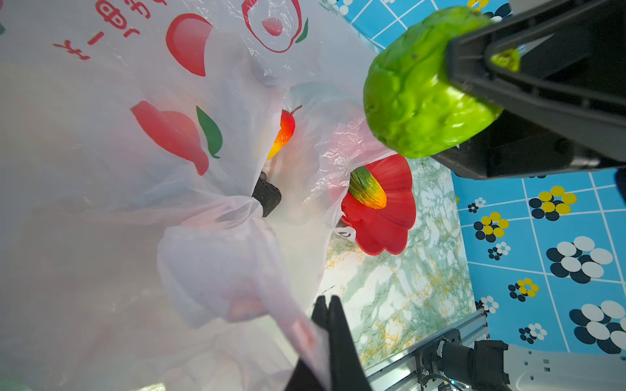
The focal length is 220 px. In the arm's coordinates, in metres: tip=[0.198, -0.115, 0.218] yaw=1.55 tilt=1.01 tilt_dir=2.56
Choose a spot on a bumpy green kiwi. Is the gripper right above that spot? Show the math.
Bumpy green kiwi: pixel (416, 102)
Going straight down, the gripper lands at: (203, 281)
Error right in the image ≈ 0.013 m
Error up in the image ≈ 0.078 m
Image right, in the arm's axes = (cos(yaw), sin(yaw)) = (cos(1.55), sin(1.55)) = (0.021, 1.000)
Image up, in the arm's axes = (-sin(yaw), cos(yaw)) = (-1.000, 0.021)
Move = error right × image right + error up × image up = 0.013 × (0.021, 1.000) + 0.078 × (-1.000, 0.021) = (-0.078, 0.015) m
New position = tip + move = (0.198, -0.115) + (-0.078, 0.015) = (0.120, -0.100) m
Length of the move = √((-0.078)² + 0.015²) = 0.079 m
Lined up (within 0.02 m)? 0.079 ≥ 0.02, so no
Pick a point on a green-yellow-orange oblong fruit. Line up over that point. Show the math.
Green-yellow-orange oblong fruit: pixel (367, 188)
Going straight down, the gripper lands at: (203, 281)
Error right in the image ≈ 0.236 m
Error up in the image ≈ 0.138 m
Image right, in the arm's axes = (cos(yaw), sin(yaw)) = (cos(1.55), sin(1.55)) = (0.021, 1.000)
Image up, in the arm's axes = (-sin(yaw), cos(yaw)) = (-1.000, 0.021)
Move = error right × image right + error up × image up = 0.236 × (0.021, 1.000) + 0.138 × (-1.000, 0.021) = (-0.133, 0.239) m
New position = tip + move = (0.198, -0.115) + (-0.133, 0.239) = (0.065, 0.124) m
Length of the move = √((-0.133)² + 0.239²) = 0.274 m
Lined up to begin with (within 0.02 m)? 0.274 ≥ 0.02, so no
